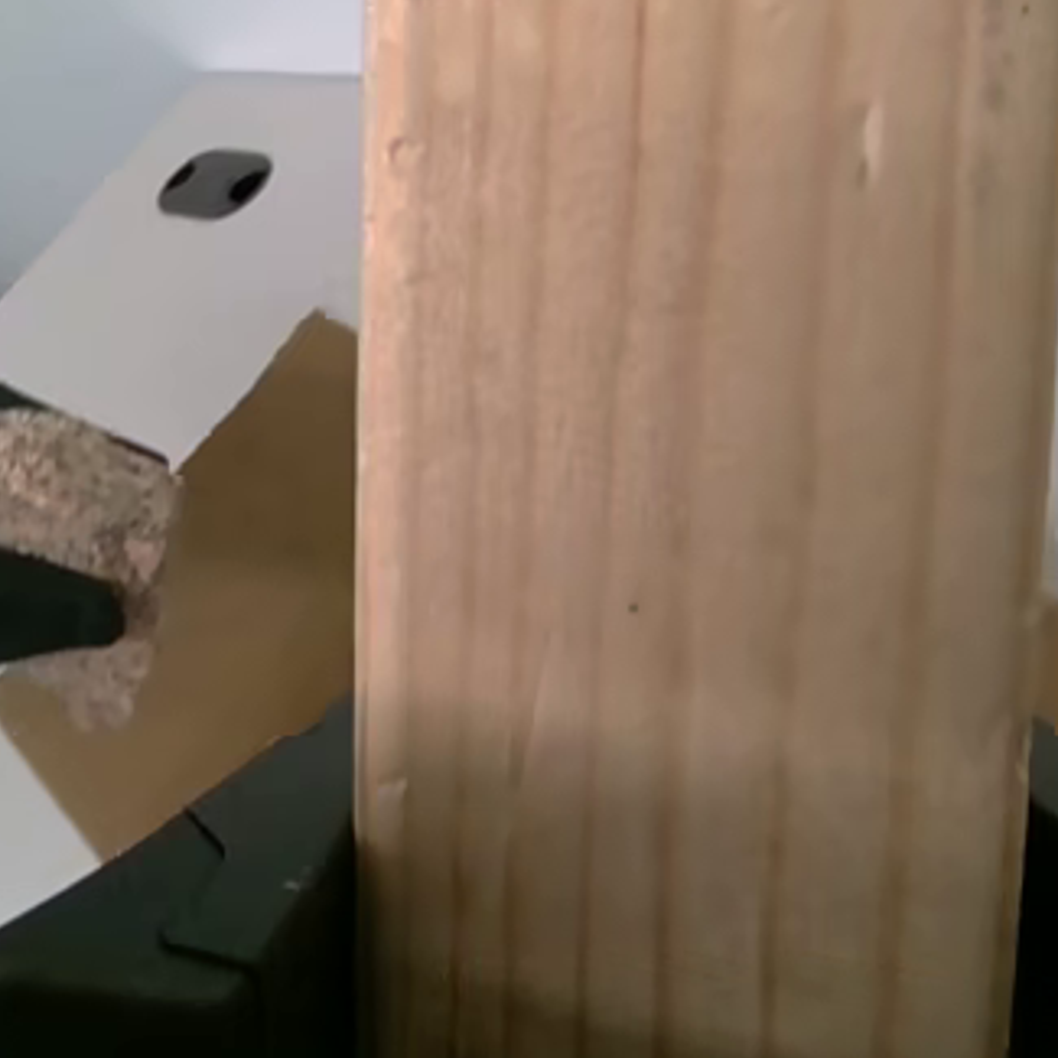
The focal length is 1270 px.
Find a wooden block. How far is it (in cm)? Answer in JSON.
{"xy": [717, 86], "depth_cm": 6.7}
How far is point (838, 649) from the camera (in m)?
0.069
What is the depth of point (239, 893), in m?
0.065
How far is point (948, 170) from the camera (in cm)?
6.7
